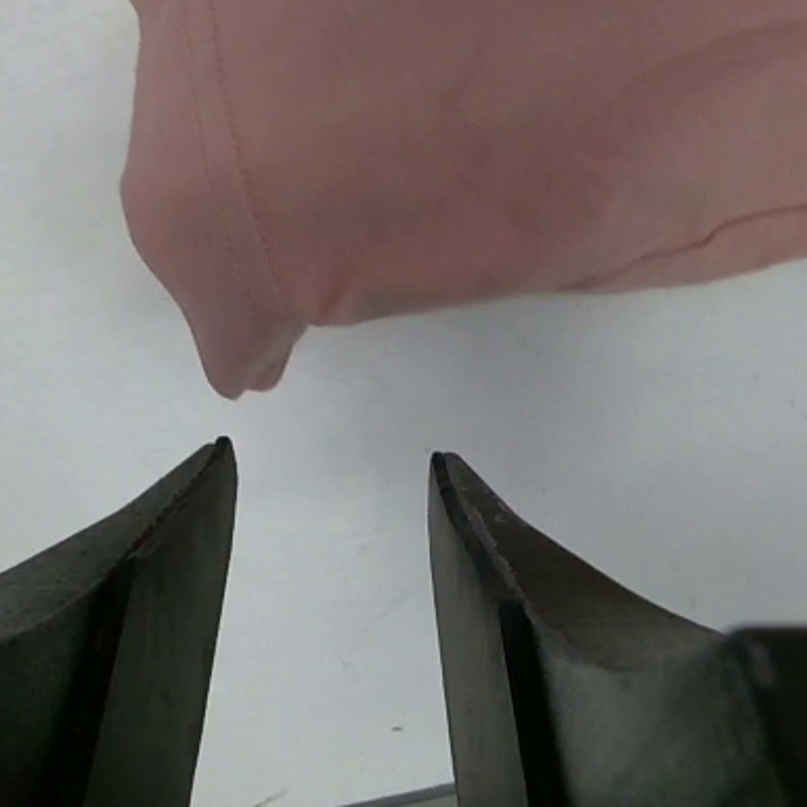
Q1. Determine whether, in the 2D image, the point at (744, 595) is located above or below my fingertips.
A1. below

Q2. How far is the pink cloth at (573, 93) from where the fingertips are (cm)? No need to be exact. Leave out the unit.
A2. 10

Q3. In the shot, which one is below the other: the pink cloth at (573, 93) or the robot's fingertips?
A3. the robot's fingertips

